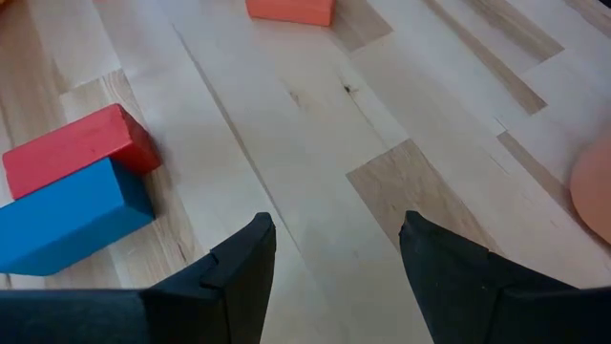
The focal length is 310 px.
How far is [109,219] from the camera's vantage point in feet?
0.47

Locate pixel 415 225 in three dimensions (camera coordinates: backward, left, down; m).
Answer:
(-0.094, -0.033, 0.015)

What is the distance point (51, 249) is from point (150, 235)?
4.1cm

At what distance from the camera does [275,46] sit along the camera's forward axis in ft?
0.70

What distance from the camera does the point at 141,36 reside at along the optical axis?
0.720 feet

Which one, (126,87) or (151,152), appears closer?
(151,152)

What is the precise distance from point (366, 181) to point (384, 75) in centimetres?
7.6

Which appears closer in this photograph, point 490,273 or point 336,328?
point 490,273

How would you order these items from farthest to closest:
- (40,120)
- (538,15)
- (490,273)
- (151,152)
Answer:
(538,15) → (40,120) → (151,152) → (490,273)

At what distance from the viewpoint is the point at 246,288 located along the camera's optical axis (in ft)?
0.23

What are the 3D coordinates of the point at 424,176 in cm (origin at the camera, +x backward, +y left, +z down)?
(-17.4, -6.5, 0.1)

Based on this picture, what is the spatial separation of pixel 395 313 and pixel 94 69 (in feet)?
0.79

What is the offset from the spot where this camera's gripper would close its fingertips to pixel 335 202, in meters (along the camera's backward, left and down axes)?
(-0.060, -0.005, -0.004)

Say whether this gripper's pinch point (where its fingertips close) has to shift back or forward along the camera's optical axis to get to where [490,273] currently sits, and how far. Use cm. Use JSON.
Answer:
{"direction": "back", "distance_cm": 4.6}

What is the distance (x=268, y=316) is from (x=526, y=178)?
6.23 inches

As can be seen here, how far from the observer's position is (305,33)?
21.6 cm

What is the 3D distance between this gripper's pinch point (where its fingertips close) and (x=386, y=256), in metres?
0.06

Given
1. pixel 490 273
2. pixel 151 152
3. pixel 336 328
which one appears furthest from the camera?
pixel 151 152

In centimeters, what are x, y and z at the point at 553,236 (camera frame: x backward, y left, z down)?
(-15.9, -12.8, 3.2)

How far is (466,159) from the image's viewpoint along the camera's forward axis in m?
0.18

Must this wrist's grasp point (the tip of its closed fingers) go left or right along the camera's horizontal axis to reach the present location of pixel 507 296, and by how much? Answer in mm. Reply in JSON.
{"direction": "right", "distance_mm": 26}

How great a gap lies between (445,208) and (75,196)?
0.18 m

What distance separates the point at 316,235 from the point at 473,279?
103 mm

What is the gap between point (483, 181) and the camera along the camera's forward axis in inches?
6.76

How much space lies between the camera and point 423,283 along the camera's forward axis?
87 millimetres

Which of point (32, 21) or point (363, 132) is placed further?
point (32, 21)

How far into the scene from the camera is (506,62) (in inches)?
7.98
